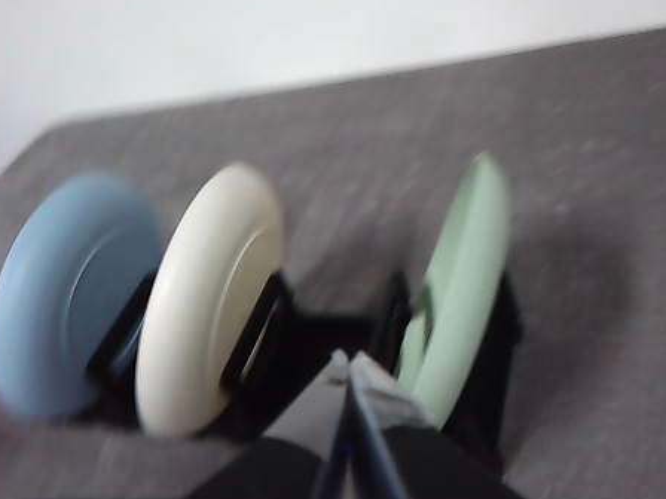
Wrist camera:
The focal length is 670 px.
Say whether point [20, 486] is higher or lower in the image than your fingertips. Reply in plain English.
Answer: In the image, point [20, 486] appears lower than the fingertips.
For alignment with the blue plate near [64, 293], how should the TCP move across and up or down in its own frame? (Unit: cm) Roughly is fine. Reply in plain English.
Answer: Aligning the claw with the blue plate near [64, 293] in the end effector's frame takes 19cm to the left and 12cm down.
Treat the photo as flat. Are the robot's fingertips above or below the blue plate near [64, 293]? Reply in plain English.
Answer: The robot's fingertips appear below the blue plate near [64, 293] in the photo.
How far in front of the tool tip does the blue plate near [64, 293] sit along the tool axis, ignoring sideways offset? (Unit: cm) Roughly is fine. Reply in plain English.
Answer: The along-axis distance from the fingertips to the blue plate near [64, 293] works out to 29cm.
